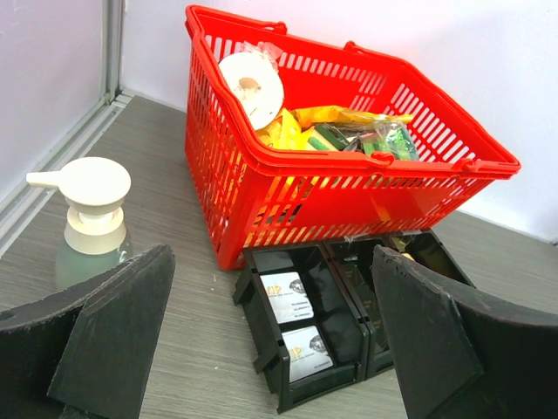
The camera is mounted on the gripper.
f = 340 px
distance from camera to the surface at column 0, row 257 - 0.38 m
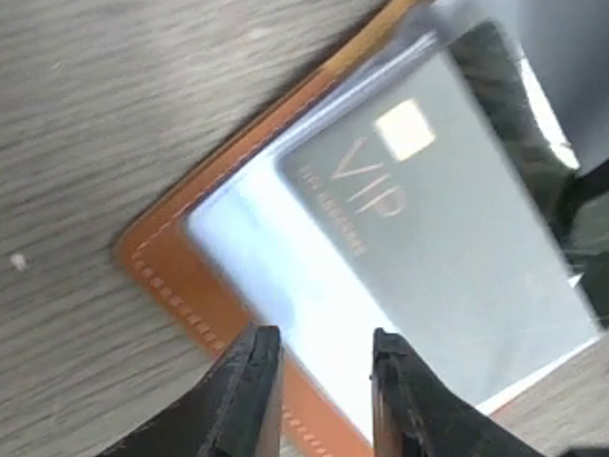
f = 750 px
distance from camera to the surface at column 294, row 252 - 0.16 m
